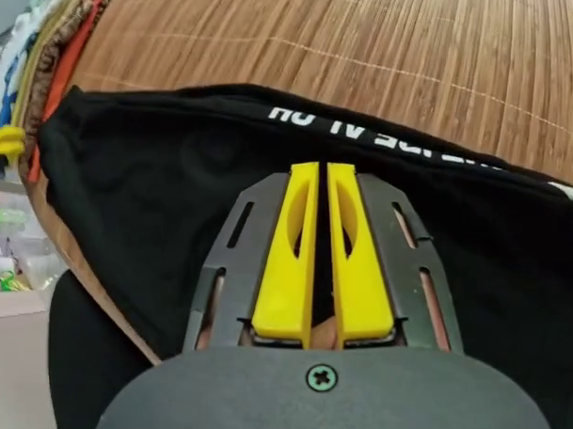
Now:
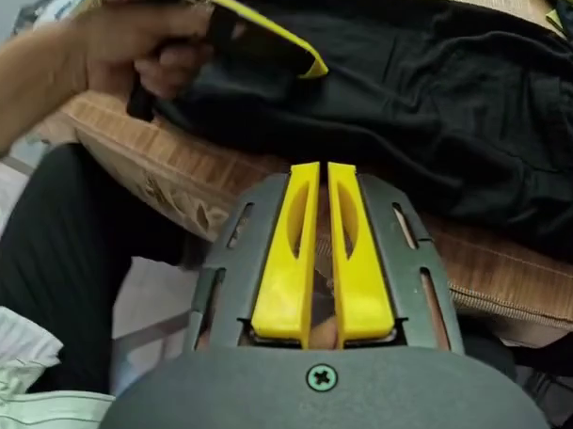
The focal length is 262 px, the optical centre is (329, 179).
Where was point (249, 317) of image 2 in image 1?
on the gripper
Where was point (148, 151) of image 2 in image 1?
hidden
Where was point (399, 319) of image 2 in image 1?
on the gripper
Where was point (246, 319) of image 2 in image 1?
on the gripper
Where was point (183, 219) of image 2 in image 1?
hidden
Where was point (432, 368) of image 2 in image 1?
on the gripper
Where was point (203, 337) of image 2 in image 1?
on the gripper
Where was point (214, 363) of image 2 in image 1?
on the gripper
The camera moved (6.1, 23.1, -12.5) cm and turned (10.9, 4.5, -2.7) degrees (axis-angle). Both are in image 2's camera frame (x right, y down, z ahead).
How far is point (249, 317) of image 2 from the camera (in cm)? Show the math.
In image 1: it moves with the camera, so can't triangulate
Depth ≈ 6.1 cm
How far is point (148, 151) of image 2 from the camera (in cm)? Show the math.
In image 1: hidden, so can't triangulate
Depth ≈ 25.7 cm
